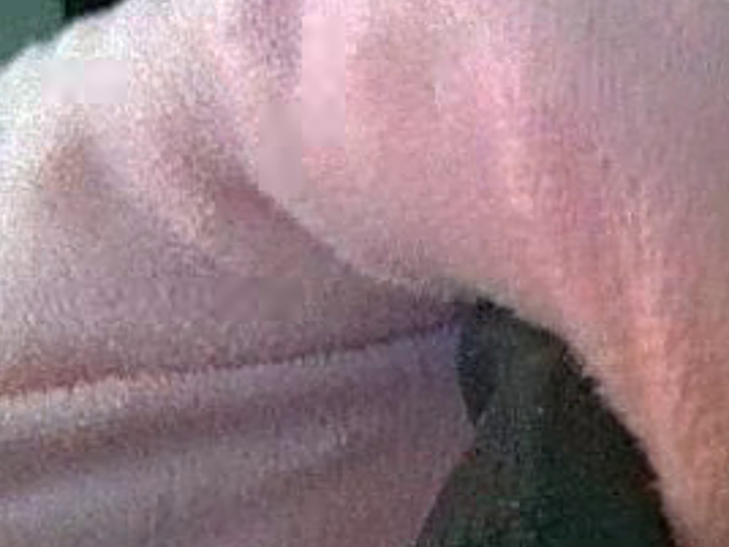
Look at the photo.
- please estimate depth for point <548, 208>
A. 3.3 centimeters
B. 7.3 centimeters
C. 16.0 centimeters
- B.
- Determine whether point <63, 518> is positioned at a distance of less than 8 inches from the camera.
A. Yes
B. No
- A.
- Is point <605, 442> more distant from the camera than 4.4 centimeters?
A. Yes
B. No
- A.
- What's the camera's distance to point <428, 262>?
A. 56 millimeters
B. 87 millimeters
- B.
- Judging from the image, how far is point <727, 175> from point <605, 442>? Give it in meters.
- 0.020 meters
